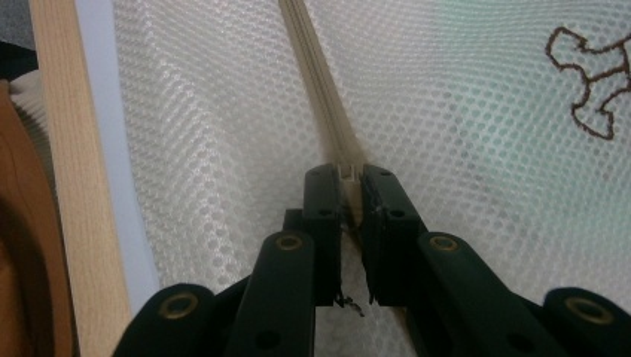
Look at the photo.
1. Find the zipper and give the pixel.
[316, 82]
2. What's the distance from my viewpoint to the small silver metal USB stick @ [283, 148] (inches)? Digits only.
no small silver metal USB stick in view
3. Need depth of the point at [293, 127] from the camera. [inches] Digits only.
4.5
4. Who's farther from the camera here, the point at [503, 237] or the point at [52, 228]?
point at [52, 228]
